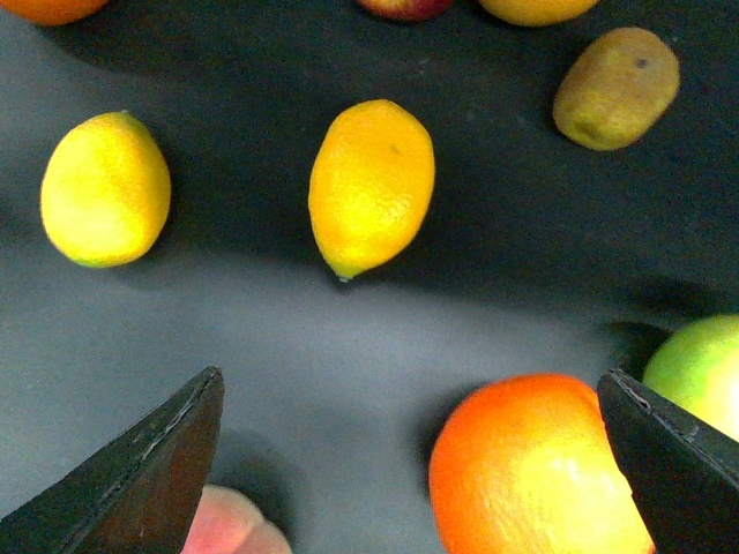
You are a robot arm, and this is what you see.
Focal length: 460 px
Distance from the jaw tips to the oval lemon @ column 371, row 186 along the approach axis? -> 12.3 cm
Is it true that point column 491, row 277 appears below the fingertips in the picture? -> no
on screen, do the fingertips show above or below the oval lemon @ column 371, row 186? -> below
